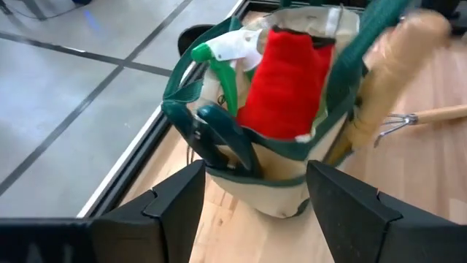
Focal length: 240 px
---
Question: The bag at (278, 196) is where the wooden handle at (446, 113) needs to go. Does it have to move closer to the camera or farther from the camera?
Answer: closer

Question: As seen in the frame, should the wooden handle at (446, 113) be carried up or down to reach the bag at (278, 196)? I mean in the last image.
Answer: down

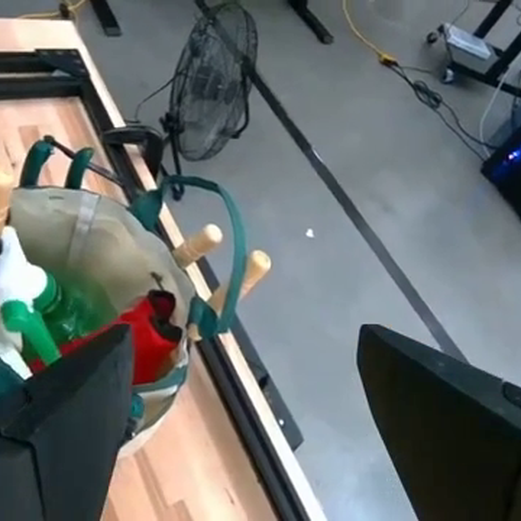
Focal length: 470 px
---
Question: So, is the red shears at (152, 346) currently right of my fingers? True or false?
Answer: false

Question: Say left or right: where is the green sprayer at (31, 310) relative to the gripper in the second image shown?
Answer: left

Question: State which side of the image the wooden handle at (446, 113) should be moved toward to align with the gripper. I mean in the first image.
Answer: left

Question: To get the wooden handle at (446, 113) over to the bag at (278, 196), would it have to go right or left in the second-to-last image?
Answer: left

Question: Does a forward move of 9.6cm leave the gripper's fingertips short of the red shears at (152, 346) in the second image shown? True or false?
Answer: true

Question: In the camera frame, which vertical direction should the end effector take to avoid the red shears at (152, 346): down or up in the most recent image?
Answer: up

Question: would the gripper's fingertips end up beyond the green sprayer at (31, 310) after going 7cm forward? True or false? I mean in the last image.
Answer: false

